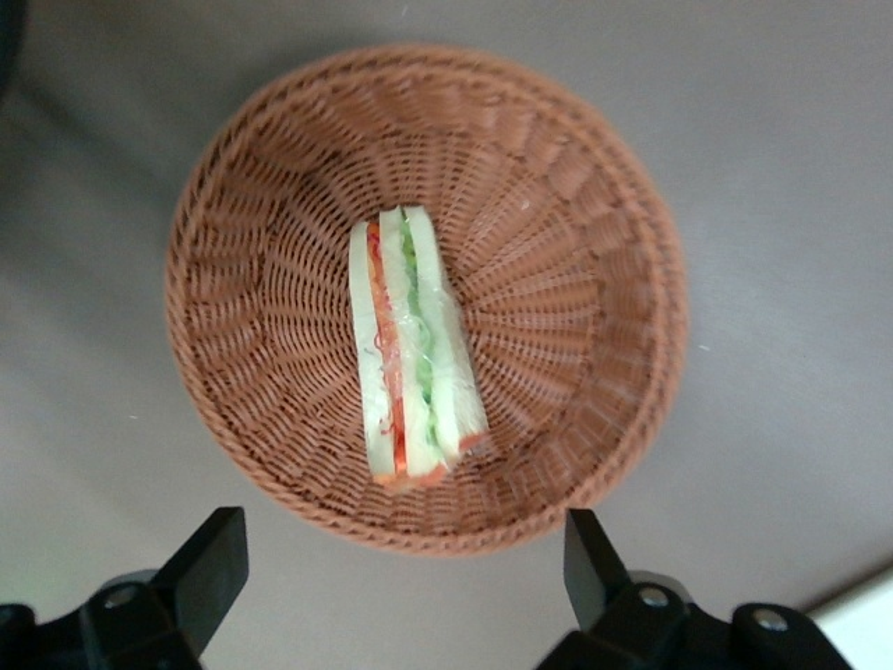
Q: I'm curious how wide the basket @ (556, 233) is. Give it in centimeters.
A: about 28.7 centimeters
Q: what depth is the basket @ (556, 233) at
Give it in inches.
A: about 12.4 inches
